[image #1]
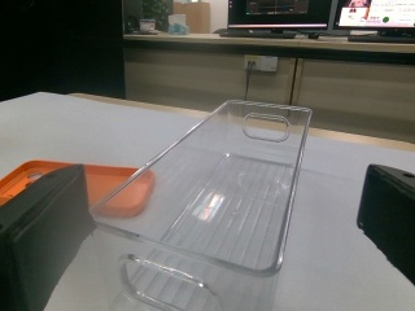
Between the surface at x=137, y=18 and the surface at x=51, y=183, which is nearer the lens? The surface at x=51, y=183
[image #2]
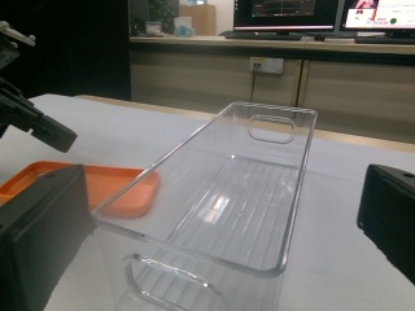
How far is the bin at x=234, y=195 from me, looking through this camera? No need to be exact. 30 cm
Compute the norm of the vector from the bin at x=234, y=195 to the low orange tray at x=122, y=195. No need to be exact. 16 cm
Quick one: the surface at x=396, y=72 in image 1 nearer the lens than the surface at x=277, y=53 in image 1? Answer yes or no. No
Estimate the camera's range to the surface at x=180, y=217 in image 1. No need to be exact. 26 cm
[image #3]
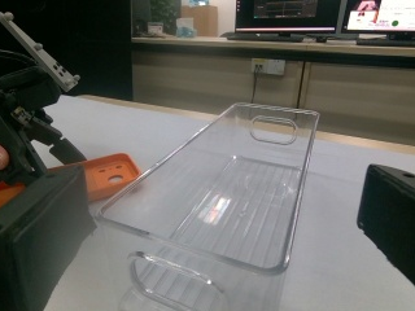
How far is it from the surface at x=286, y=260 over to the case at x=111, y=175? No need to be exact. 25 cm
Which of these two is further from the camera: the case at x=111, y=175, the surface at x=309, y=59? The surface at x=309, y=59
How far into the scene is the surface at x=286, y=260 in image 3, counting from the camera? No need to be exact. 12 cm
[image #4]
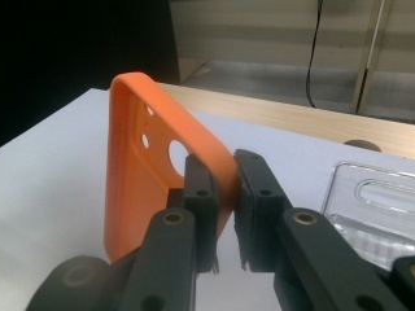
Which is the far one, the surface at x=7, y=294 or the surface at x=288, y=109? The surface at x=288, y=109
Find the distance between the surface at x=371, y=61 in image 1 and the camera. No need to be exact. 99 cm
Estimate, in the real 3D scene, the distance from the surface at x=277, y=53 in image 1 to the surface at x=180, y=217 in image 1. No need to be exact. 103 cm
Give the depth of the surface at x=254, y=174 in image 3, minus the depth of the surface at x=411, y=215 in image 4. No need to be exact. 7 cm
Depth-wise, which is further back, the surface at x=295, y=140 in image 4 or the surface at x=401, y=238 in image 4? The surface at x=295, y=140 in image 4
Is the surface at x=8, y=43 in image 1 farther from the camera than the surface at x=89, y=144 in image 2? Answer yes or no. Yes
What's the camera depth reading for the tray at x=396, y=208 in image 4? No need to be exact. 28 cm
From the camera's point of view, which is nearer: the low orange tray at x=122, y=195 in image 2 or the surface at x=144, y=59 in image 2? The low orange tray at x=122, y=195 in image 2
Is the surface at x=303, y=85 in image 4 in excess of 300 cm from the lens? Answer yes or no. No
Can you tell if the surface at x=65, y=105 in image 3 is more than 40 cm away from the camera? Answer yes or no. Yes
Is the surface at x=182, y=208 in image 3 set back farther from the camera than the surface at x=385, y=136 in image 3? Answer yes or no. No
